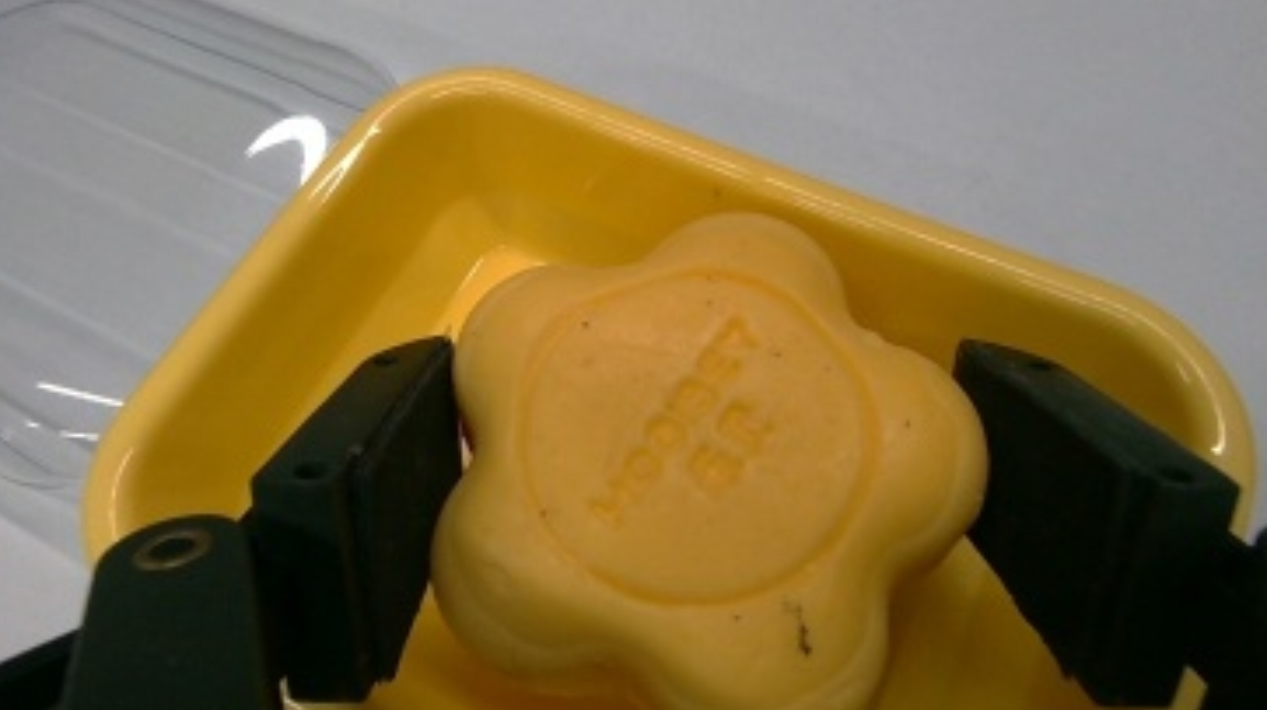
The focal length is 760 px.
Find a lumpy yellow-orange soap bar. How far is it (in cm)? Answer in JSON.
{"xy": [726, 473], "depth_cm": 7.9}
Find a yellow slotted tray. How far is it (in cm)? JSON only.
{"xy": [495, 176], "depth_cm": 12.7}
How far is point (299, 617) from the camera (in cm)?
6.7
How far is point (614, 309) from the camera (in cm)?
8.8
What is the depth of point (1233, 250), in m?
0.140
